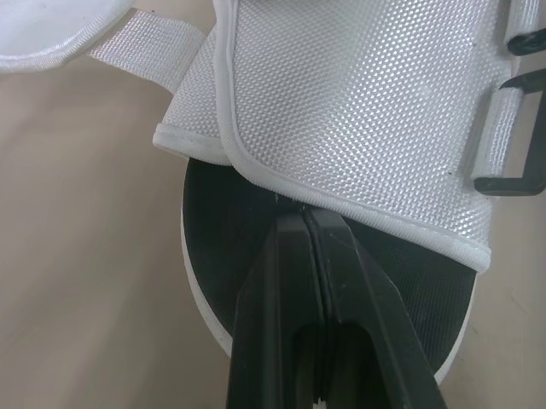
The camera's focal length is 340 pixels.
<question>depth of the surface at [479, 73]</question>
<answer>Approx. 10.1 cm</answer>
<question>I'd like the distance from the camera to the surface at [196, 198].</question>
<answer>Approx. 10.1 cm</answer>
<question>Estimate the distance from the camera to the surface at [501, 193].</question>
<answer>Approx. 9.0 cm</answer>
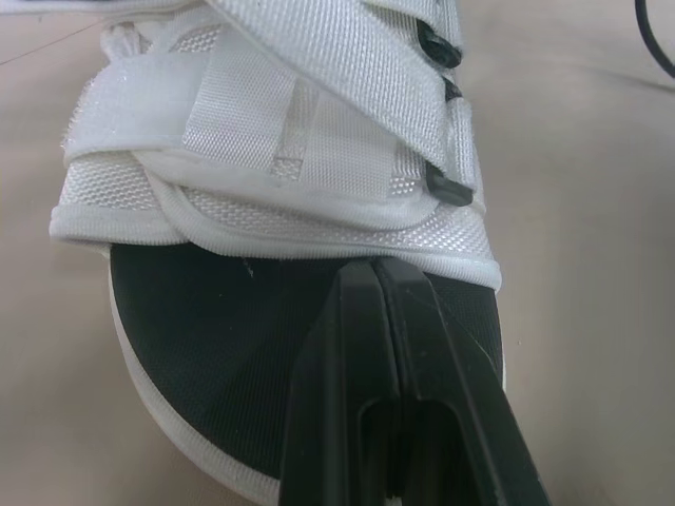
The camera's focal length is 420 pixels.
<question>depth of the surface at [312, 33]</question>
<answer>Approx. 7.0 cm</answer>
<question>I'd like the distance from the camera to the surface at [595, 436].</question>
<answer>Approx. 10.7 cm</answer>
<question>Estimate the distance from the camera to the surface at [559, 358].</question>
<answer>Approx. 12.1 cm</answer>
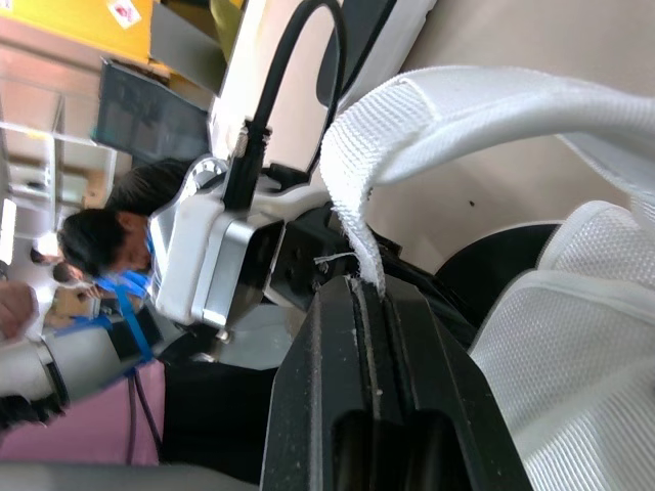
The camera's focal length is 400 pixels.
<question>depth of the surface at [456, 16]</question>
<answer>Approx. 24.3 cm</answer>
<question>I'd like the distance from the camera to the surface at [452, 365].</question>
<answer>Approx. 6.4 cm</answer>
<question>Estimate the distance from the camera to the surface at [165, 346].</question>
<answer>Approx. 33.9 cm</answer>
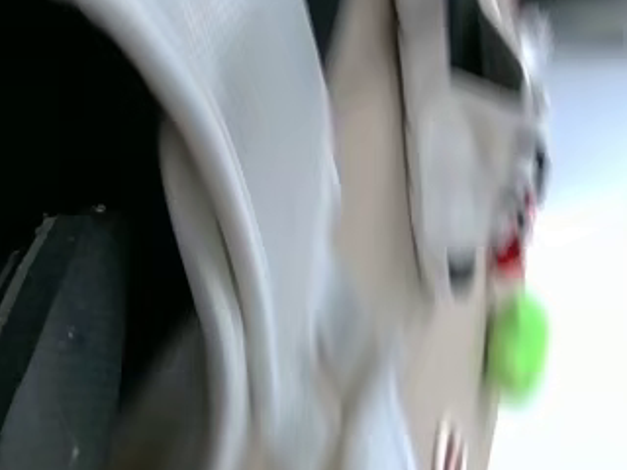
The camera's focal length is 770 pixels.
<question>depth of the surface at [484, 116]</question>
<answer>Approx. 35.5 cm</answer>
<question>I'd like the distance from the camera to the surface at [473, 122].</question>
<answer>Approx. 35.9 cm</answer>
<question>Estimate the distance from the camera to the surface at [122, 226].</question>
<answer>Approx. 8.8 cm</answer>
